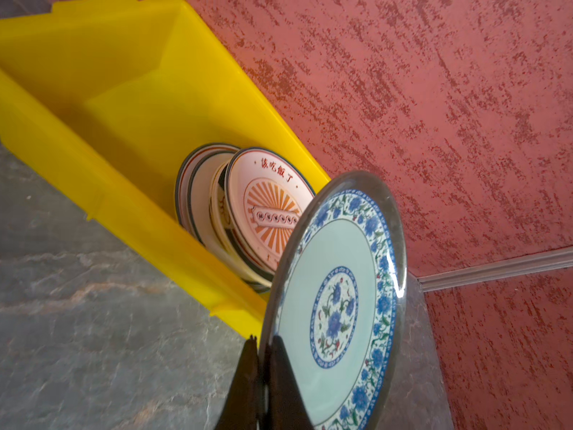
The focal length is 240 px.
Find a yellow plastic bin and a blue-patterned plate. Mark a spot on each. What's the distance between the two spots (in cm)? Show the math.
Yellow plastic bin: at (104, 85), depth ~ 27.9 cm
Blue-patterned plate: at (338, 300), depth ~ 13.8 cm
Gap in the image plane ~ 29.2 cm
Depth gap = 27.9 - 13.8 = 14.1 cm
Distance = sqrt(gap in the image plane**2 + depth gap**2) = sqrt(29.2**2 + 14.1**2) = 32.4 cm
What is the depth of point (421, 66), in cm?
31.5
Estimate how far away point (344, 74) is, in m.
0.338
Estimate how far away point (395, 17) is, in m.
0.280
